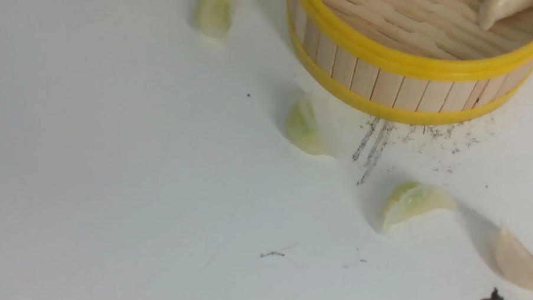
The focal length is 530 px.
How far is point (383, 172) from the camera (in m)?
0.414
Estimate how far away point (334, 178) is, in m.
0.407
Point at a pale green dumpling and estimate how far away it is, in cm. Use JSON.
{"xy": [303, 132], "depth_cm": 40.4}
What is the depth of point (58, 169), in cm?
38.9
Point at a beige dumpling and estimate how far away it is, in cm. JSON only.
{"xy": [526, 271], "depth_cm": 37.3}
